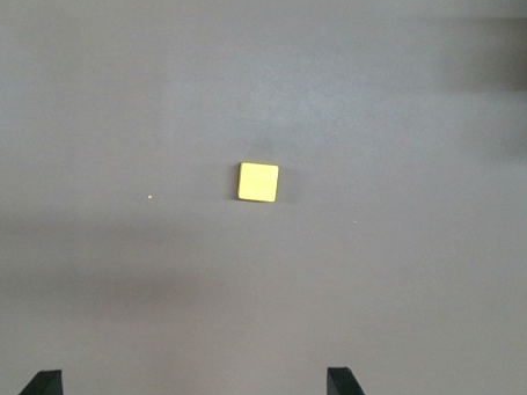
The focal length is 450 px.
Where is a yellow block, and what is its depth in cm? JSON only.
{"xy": [260, 177], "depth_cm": 61.5}
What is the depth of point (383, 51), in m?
0.630
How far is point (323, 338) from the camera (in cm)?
69.2
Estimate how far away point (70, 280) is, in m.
0.679
